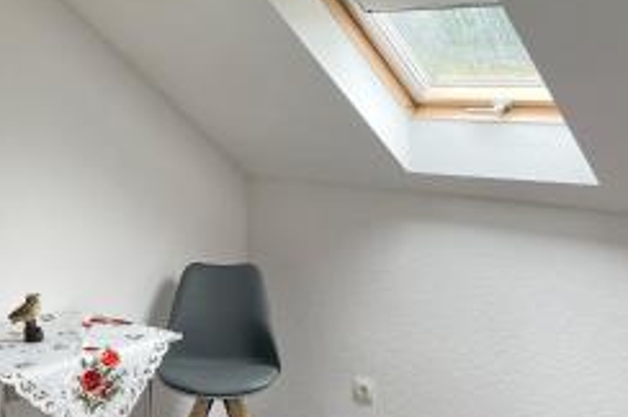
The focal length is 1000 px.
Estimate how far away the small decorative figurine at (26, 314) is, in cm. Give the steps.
Endpoints: (29, 293), (29, 342)
True size ≈ 14.8 cm
Size in pixels = 342 - 293 = 49 px
Depth = focal length · true size / size in pixels = 1000 · 14.8 / 49 = 302.0 cm
